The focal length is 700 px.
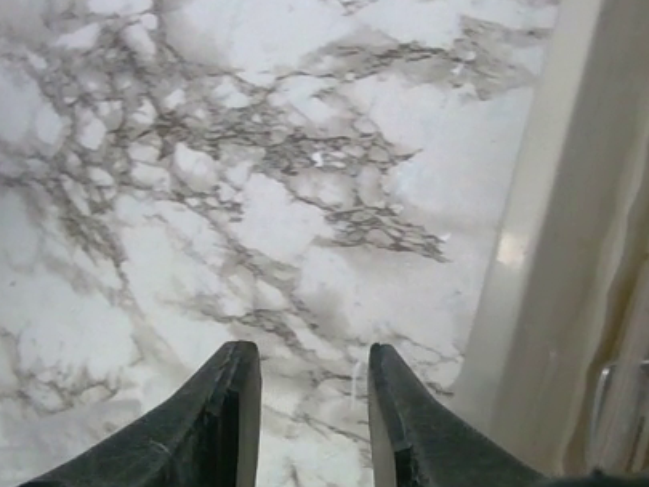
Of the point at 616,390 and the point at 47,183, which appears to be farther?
the point at 47,183

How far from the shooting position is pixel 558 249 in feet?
0.625

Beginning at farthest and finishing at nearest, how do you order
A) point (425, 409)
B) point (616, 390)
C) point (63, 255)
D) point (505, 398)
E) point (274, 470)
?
point (63, 255), point (274, 470), point (616, 390), point (505, 398), point (425, 409)

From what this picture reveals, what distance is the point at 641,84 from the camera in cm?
24.2

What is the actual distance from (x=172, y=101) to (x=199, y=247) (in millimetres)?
96

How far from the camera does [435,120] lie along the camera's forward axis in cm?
35.1

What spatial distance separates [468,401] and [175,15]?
0.350 m

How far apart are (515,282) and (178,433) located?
10.9cm

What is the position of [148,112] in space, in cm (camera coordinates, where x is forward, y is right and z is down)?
(44.2, -11.1, -8.2)

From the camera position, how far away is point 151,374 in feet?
1.345

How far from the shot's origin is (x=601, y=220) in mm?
237

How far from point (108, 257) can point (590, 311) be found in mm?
299

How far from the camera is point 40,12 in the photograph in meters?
0.505

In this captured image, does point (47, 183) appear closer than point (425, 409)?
No

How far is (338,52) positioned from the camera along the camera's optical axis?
15.12 inches

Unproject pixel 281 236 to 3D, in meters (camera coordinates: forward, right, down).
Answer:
(0.383, -0.024, -0.004)

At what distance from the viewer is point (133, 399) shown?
41.3 cm

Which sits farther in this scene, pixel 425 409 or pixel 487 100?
pixel 487 100

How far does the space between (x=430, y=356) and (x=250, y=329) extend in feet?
0.341

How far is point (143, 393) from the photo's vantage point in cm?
41.0

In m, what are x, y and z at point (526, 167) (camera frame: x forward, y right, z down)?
(0.180, 0.052, -0.020)

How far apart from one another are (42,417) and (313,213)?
0.227m

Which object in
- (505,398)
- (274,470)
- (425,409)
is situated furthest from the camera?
(274,470)
